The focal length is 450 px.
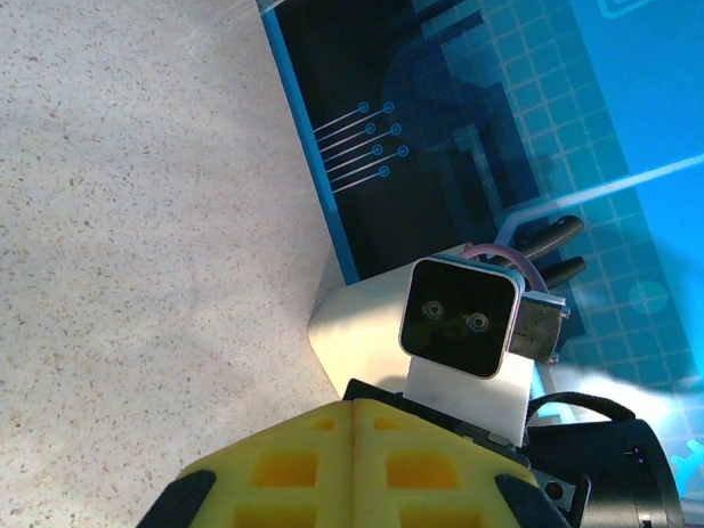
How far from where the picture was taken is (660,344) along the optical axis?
1.904 ft

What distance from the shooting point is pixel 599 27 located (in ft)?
1.905

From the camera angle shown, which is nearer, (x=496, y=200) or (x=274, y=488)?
(x=274, y=488)

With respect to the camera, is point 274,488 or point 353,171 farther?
point 353,171

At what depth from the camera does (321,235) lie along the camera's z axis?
2.134 ft

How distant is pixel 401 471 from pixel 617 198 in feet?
2.075

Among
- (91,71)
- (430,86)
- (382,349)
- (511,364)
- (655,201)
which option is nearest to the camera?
(511,364)

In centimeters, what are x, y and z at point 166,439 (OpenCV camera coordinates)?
(-13.9, 13.1, 32.7)

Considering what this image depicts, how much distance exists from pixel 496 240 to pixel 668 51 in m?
0.309

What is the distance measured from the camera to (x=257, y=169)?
1.812ft

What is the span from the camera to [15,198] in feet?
0.925

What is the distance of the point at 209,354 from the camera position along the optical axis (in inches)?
15.39

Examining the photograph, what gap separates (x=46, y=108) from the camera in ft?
1.050

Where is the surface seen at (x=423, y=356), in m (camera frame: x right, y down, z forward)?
(0.029, 0.038, 0.182)

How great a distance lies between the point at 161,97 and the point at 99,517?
36.2cm

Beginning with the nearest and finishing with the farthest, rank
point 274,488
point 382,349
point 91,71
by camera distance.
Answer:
point 274,488 < point 91,71 < point 382,349

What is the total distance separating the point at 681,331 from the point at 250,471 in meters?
0.669

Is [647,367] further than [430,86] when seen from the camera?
No

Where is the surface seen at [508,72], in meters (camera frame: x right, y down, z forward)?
(0.223, -0.274, 0.632)

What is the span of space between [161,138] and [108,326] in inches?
7.62

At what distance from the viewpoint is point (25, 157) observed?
29.6 centimetres

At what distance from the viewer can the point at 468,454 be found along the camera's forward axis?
0.223 feet

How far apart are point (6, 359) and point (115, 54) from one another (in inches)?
11.24
